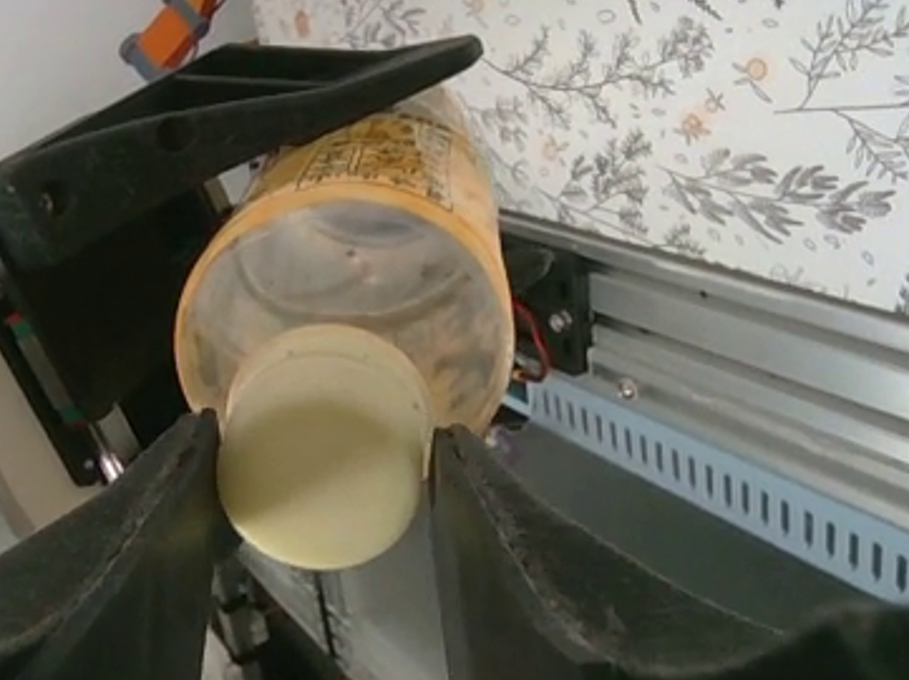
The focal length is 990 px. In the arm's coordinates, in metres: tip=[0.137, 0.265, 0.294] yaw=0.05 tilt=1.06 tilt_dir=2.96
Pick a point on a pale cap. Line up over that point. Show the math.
Pale cap: pixel (326, 444)
Going straight down, the gripper lands at: (323, 435)
Error right in the image ≈ 0.006 m
Error up in the image ≈ 0.005 m
Image right, in the arm's axes = (cos(yaw), sin(yaw)) = (cos(0.05), sin(0.05)) = (0.999, 0.050)
Image up, in the arm's axes = (-sin(yaw), cos(yaw)) = (-0.050, 0.999)
Move = error right × image right + error up × image up = 0.006 × (0.999, 0.050) + 0.005 × (-0.050, 0.999) = (0.006, 0.005) m
Goal = tip + move = (0.137, 0.265) + (0.006, 0.005) = (0.143, 0.270) m
Distance to move = √(0.006² + 0.005²) = 0.008 m
Lined up before moving (within 0.02 m)? 0.008 < 0.02, so yes
